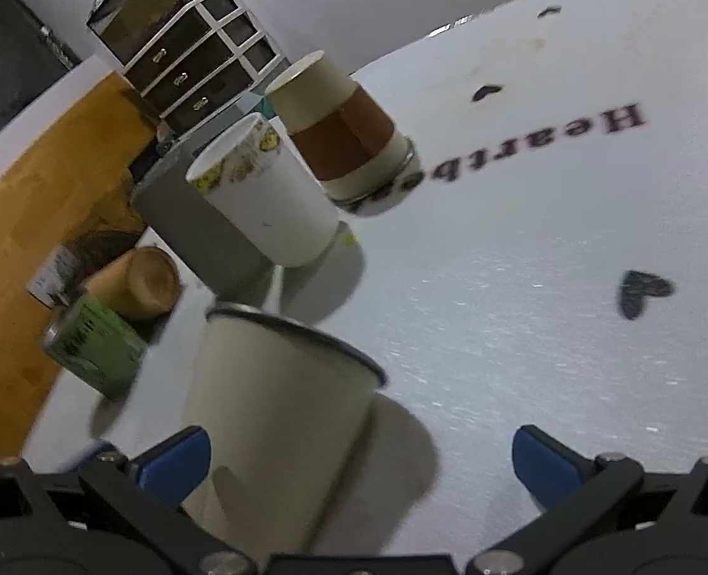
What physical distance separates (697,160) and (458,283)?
0.145 metres

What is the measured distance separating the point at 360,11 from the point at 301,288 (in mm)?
1073

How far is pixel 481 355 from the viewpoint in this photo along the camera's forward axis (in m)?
0.196

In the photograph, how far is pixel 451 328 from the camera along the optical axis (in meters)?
0.217

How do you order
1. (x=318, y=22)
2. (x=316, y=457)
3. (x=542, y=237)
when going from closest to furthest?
(x=316, y=457) → (x=542, y=237) → (x=318, y=22)

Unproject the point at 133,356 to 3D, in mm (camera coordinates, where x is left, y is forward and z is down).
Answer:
(205, 397, 62)

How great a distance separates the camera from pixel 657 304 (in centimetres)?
15.7

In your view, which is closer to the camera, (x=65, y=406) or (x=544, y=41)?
(x=544, y=41)

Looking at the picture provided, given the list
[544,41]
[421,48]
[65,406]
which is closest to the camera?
[544,41]

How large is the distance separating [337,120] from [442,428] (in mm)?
228

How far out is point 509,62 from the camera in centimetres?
37.2

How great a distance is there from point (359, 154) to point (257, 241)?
0.097 meters

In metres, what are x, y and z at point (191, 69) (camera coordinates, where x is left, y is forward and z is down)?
(0.432, 1.096, -0.582)

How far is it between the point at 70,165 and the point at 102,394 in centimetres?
109.7

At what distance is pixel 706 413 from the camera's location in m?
0.120

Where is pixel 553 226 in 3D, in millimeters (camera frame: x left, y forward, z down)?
(-100, 219, -32)

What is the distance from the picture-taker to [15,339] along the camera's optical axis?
98.8cm

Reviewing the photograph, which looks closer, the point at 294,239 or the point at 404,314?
the point at 404,314

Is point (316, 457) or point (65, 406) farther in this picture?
point (65, 406)

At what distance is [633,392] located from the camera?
0.143m

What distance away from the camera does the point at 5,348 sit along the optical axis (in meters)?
0.961

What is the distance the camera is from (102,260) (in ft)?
3.459

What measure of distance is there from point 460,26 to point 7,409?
1.272 m
